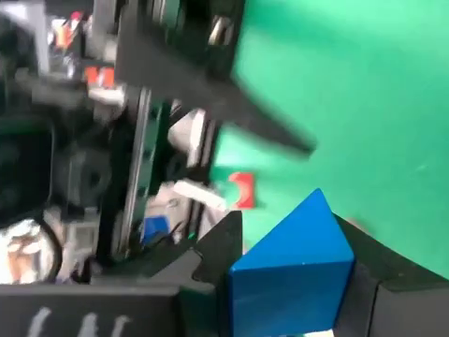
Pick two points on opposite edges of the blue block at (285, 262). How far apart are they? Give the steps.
Physical span ≈ 2.7 cm
Edge pixels: (233, 265), (353, 260)
Span in the image = √((353 − 233)² + (265 − 260)²) = 120 px
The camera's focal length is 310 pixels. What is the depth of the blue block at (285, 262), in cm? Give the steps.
Distance = focal length × physical span / span in the image = 310 × 2.7 / 120 = 7.0 cm
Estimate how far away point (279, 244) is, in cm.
7.7
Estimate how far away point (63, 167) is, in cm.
14.2
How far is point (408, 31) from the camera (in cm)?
26.2
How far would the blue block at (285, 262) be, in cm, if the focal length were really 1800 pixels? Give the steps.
Distance = focal length × physical span / span in the image = 1800 × 2.7 / 120 = 40.5 cm
